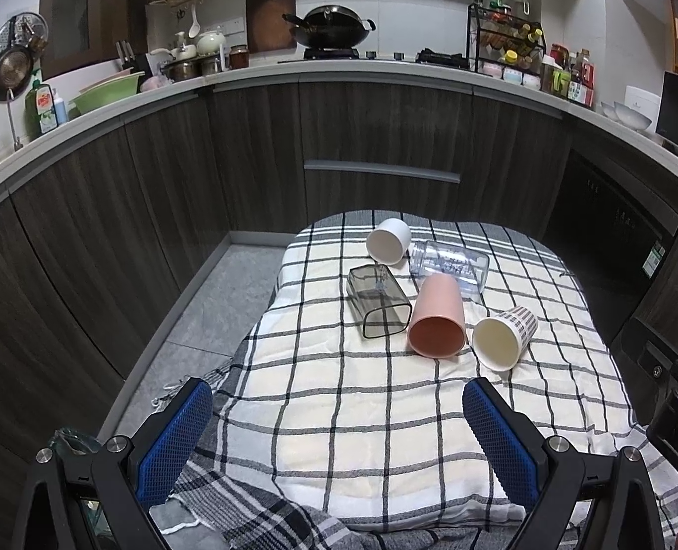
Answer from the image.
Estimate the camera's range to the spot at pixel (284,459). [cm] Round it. about 27 centimetres
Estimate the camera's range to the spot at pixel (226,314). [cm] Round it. about 111 centimetres
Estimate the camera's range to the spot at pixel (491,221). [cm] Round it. about 112 centimetres
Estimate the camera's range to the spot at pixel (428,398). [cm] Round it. about 33 centimetres
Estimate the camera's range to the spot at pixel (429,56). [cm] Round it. about 93 centimetres
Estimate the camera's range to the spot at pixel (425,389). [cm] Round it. about 34 centimetres
